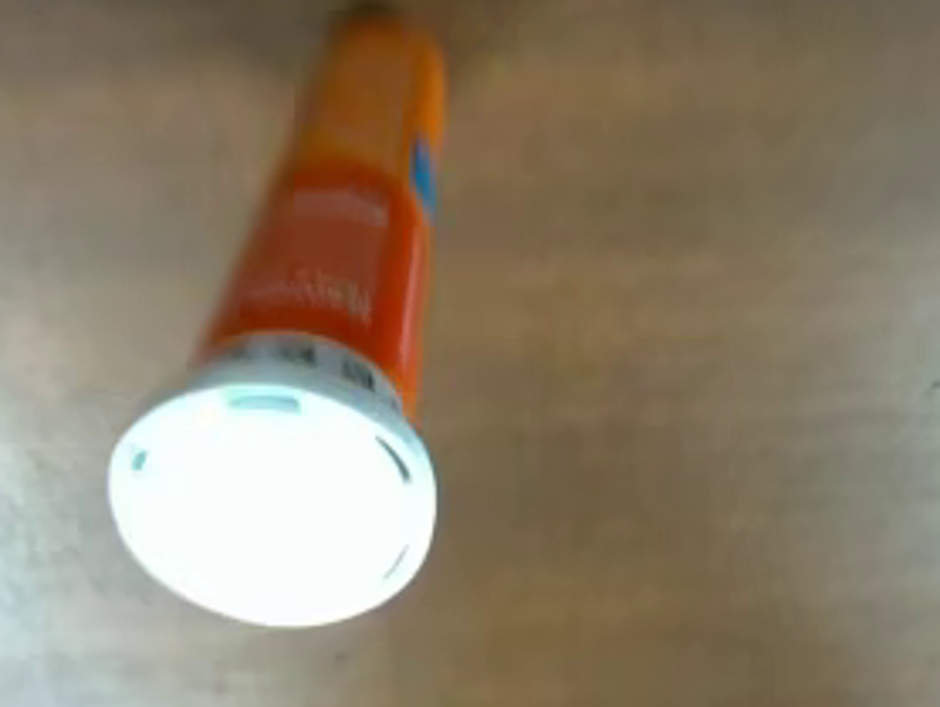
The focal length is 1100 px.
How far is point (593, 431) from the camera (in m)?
0.28
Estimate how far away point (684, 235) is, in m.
0.25
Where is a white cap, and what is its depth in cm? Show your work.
Pixel: (275, 475)
Opposite edges: (109, 490), (434, 490)
Size in the image = 434 − 109 = 325 px
Physical size ≈ 3.6 cm
Distance from the camera = focal length × physical size ÷ size in the image = 1100 × 3.6 ÷ 325 = 12.2 cm
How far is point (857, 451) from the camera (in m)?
0.28
